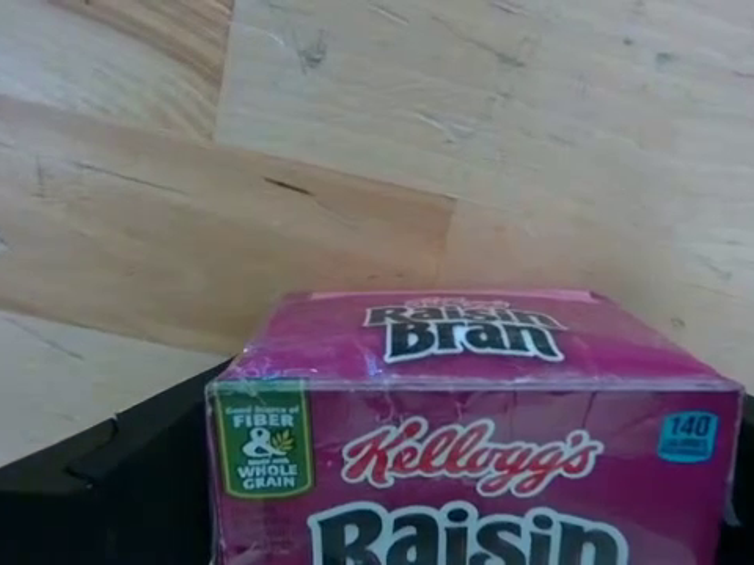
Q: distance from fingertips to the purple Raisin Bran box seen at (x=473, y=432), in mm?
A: around 42 millimeters
